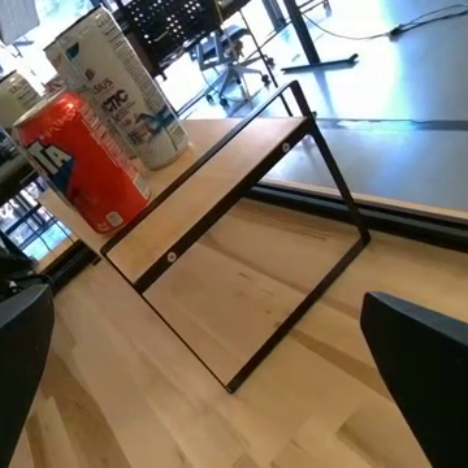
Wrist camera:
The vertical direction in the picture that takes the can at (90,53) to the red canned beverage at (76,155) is down.
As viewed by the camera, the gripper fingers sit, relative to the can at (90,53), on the right.
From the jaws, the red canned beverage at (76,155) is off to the left as seen in the photo.
